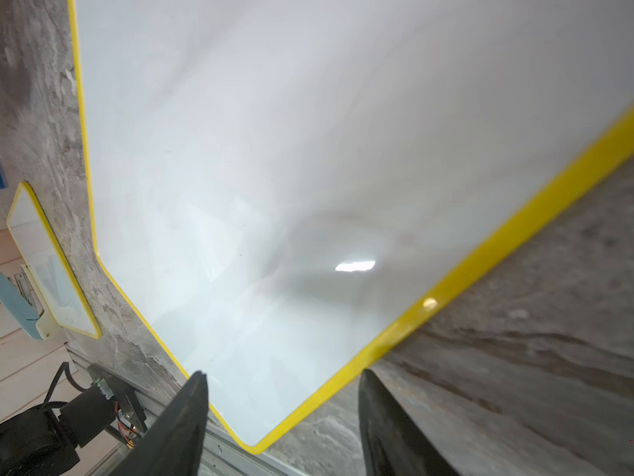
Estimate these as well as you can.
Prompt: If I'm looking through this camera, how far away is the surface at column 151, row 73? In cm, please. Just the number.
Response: 11.5

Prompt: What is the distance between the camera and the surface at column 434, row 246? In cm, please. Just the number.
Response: 8.5

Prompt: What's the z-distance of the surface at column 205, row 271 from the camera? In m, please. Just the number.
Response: 0.148

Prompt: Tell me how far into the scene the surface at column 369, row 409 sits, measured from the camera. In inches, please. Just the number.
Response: 3.4

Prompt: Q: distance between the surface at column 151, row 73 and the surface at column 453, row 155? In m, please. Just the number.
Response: 0.131

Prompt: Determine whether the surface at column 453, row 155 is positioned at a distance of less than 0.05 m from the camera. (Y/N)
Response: N

